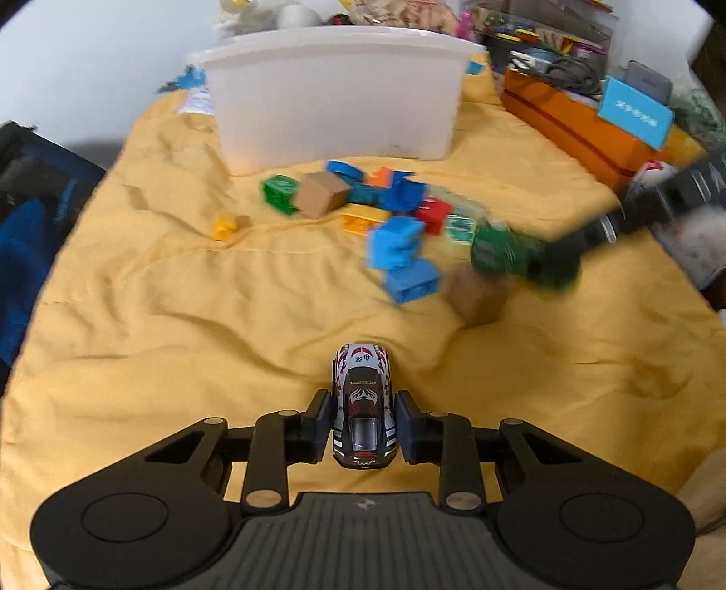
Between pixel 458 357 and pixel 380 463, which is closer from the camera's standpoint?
pixel 380 463

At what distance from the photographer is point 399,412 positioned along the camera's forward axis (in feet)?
0.424

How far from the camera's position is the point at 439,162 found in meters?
0.333

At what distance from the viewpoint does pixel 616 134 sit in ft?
0.943

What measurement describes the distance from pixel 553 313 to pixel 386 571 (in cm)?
21.5

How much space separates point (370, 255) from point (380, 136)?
0.572 feet

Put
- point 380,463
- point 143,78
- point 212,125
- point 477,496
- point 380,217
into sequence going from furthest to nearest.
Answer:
1. point 143,78
2. point 212,125
3. point 380,217
4. point 380,463
5. point 477,496

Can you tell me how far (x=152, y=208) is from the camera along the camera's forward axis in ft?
0.831

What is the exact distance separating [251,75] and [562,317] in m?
0.313

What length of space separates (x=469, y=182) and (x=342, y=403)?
0.264m

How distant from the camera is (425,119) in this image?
0.292 meters

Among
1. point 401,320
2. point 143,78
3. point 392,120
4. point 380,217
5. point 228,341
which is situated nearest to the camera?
point 228,341

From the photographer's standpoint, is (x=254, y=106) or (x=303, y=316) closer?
(x=303, y=316)

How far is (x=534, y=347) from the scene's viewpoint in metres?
0.191

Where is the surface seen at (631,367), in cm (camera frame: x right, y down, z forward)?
(18.4, 3.1, 17.6)

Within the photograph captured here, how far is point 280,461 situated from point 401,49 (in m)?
0.313

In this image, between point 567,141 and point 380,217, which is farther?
point 567,141

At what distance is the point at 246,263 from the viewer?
223mm

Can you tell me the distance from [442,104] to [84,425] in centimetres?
39.1

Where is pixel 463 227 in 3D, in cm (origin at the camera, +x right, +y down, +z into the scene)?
(7.6, -7.2, 23.9)

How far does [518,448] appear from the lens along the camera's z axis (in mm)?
78

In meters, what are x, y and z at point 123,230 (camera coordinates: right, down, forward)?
(-0.206, -0.080, 0.230)

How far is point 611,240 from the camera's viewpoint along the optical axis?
0.346 feet
